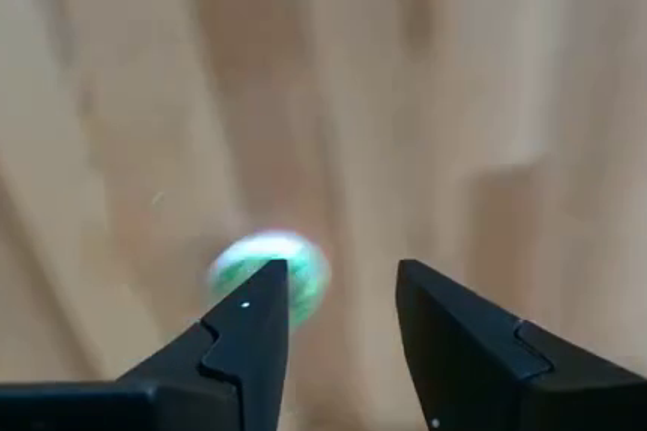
- Determine the axial distance between the fingertips and the green donut @ column 303, row 272. Tell me briefly.
- 11.6 cm or so.
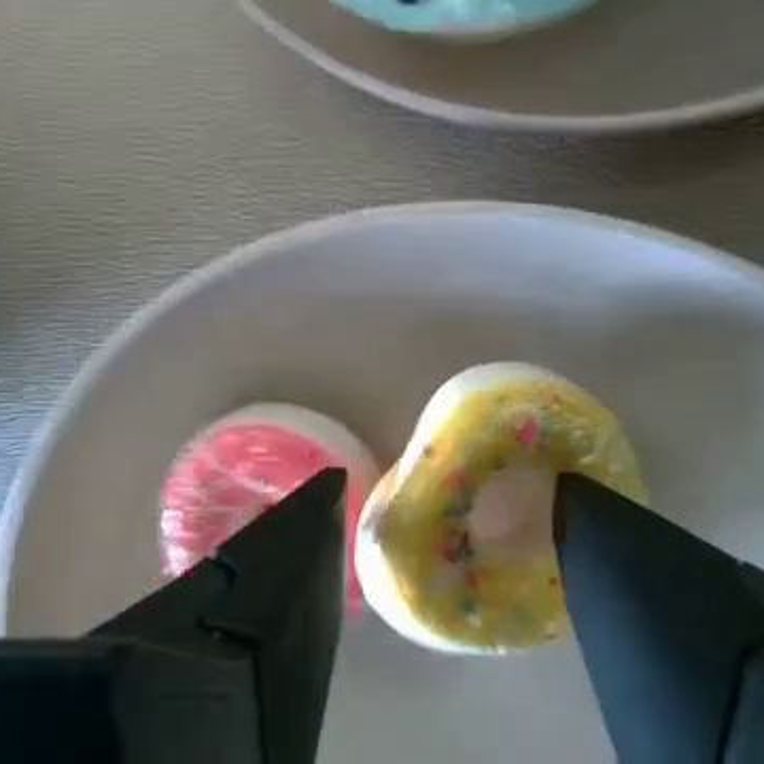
- Determine the axial distance between the fingertips and the pink mini donut @ column 249, row 484. Tell me briefly.
- 1.5 cm or so.
